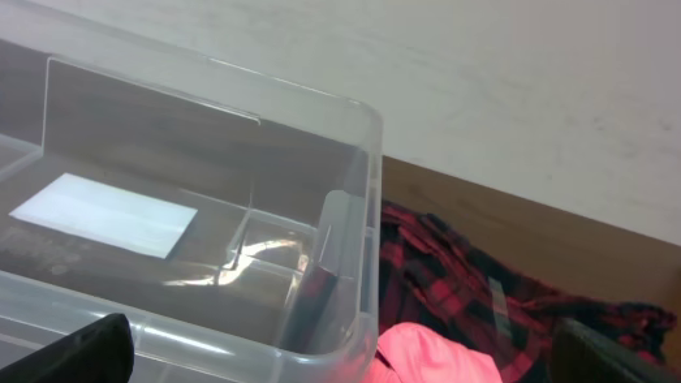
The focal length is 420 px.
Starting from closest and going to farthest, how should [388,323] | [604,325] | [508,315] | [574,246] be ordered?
[388,323] < [508,315] < [604,325] < [574,246]

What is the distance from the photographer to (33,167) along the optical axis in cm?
36.3

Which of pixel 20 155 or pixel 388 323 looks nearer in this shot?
pixel 388 323

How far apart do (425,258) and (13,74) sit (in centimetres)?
37.5

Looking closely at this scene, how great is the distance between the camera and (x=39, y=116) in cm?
36.9

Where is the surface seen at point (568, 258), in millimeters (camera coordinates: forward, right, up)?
(512, 278, -82)

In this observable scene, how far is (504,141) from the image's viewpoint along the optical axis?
0.596 meters

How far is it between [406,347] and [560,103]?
1.473 feet

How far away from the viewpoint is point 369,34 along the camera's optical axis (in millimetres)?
550

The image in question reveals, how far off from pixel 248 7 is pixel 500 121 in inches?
14.65

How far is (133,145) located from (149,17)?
0.939ft

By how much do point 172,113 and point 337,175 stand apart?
0.479ft

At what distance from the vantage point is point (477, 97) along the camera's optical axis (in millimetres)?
573

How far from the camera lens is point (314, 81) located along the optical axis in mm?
586

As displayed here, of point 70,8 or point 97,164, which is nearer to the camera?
point 97,164

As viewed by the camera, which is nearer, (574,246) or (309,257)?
(309,257)

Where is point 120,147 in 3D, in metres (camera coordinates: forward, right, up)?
(0.374, -0.195, 0.039)

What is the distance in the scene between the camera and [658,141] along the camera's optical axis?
0.574 meters

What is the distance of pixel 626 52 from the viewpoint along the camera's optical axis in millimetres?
530

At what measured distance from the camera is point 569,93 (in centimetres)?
55.8

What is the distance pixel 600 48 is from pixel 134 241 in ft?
1.875

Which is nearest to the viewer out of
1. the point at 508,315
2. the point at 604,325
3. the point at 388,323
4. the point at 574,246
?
the point at 388,323

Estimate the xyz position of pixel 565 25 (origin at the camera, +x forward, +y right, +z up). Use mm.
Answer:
(523, 280, 206)
